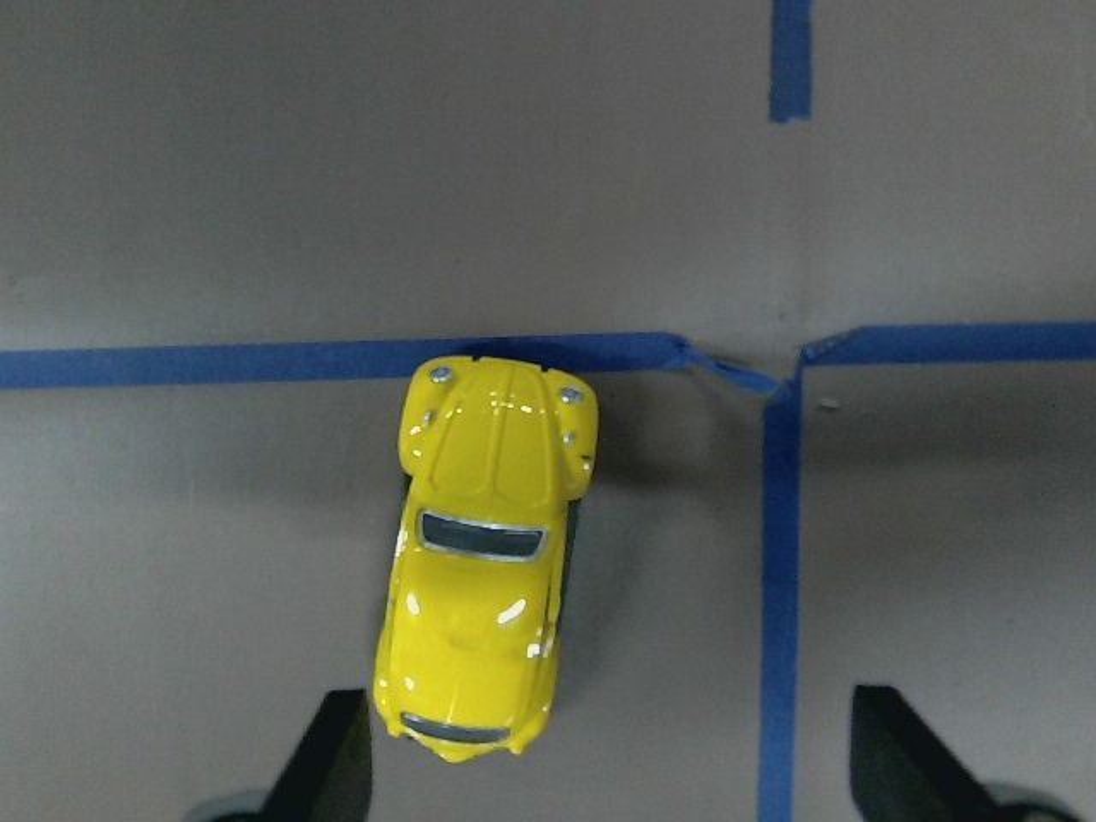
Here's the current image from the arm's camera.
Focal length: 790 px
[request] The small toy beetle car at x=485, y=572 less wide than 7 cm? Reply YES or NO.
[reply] YES
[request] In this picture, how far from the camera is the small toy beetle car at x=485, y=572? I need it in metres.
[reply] It's roughly 0.183 m from the lens.
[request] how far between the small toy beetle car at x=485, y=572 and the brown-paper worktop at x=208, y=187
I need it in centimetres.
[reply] It's about 12.2 cm.
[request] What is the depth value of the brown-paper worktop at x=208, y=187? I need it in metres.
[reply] Depth: 0.203 m.
